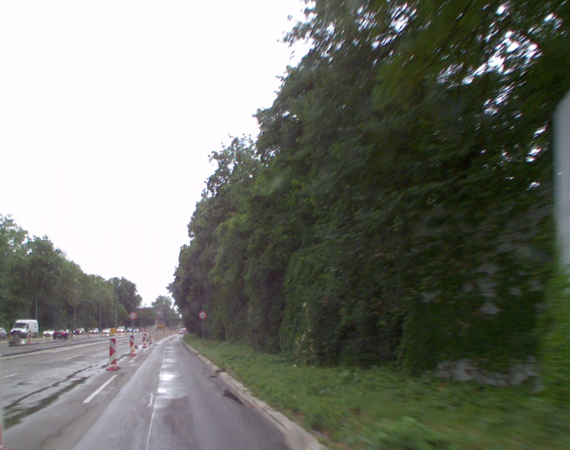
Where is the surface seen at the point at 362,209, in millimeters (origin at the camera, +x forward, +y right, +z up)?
(12111, 1666, 280)

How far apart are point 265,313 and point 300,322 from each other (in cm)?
564

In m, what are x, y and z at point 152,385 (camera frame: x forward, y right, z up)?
(11.44, -3.46, -4.14)

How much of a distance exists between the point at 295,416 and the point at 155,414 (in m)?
2.52

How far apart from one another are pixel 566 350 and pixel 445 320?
597 centimetres

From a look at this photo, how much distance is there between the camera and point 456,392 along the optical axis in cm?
821

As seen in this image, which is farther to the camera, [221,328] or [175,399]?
[221,328]

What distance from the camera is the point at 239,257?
71.7ft

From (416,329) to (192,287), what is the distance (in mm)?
43893

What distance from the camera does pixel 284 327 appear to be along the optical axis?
19674 millimetres

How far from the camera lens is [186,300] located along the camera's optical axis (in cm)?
5864

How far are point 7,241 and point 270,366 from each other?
53339 mm

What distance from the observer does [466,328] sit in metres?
10.5

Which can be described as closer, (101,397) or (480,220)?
(101,397)

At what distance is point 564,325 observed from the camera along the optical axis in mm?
7271

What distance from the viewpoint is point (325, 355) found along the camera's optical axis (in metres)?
15.6

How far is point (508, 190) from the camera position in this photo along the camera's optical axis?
1091cm

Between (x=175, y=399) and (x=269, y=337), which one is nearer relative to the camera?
(x=175, y=399)

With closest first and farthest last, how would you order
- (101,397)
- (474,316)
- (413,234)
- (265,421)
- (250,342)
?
(265,421) < (101,397) < (474,316) < (413,234) < (250,342)

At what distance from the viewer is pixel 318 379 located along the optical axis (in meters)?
9.74

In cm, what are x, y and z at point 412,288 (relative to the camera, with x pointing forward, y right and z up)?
(1077, 257, -141)

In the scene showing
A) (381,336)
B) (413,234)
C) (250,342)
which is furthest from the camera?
(250,342)

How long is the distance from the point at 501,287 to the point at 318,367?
4692 millimetres
